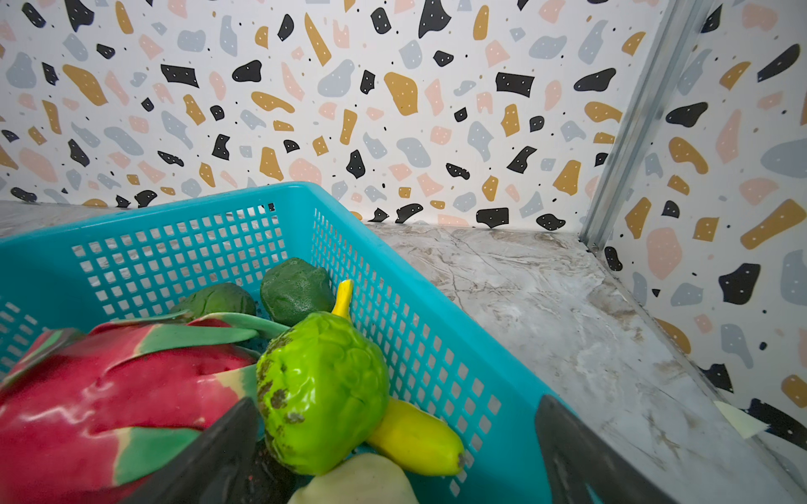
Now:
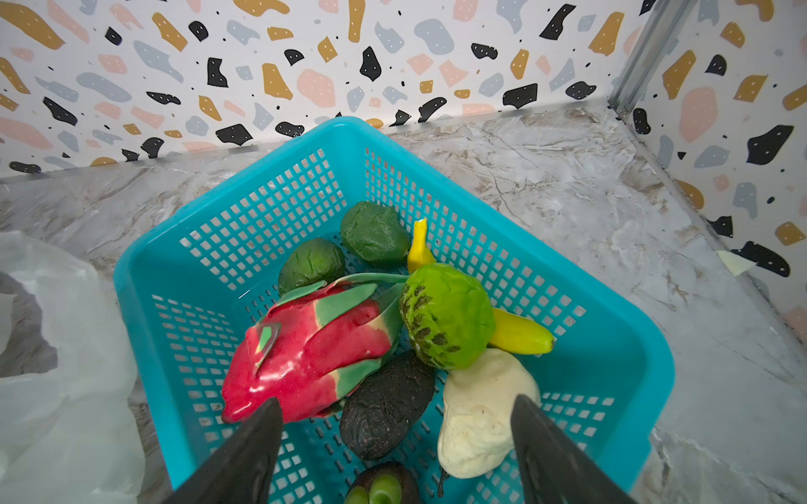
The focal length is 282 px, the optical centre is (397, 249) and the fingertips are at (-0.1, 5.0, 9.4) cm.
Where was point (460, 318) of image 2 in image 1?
[315, 372]
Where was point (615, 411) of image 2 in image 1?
out of view
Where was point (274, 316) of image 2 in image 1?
[98, 334]
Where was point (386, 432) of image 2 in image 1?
out of view
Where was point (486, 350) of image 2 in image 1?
[366, 453]
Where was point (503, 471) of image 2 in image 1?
out of view
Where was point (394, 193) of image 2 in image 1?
[333, 259]
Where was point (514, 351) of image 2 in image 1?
[408, 465]
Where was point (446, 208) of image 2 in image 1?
[375, 273]
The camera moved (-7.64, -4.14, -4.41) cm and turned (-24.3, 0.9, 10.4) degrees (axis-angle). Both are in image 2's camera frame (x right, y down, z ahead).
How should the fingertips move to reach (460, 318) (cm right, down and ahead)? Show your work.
Same point in image 1: (315, 372)
Lens distortion: small
Without the rotation = (315, 372) rotated by (24.3, -0.9, -10.4) degrees = (329, 258)
Disparity in x = 329 - 460 = -131 px
Pixels from centre = 329 - 397 = -68 px
Depth = (focal length × move right - pixels from centre × move ahead) / disparity = (282 × (-7.64) - (-68) × (-4.41)) / (-131) = (-2154.48 - 299.88) / (-131) = -2454.36 / (-131) = 18.7 cm
Right of the camera ≈ 4.2 cm
Down from the camera ≈ 4.3 cm
Offset = (right, down, depth) - fingertips = (4.2, 4.3, 18.7) - (-0.1, 5.0, 9.4) = (4.3, -0.7, 9.3) cm
Between the fingers? no
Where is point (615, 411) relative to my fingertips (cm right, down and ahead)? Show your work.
Same point in image 1: out of view, so can't triangulate
Depth ≈ 15.9 cm
Right of the camera ≈ 12.4 cm
Down from the camera ≈ 8.6 cm
Offset = (right, down, depth) - fingertips = (12.4, 8.6, 15.9) - (-0.1, 5.0, 9.4) = (12.5, 3.6, 6.5) cm
Between the fingers? no
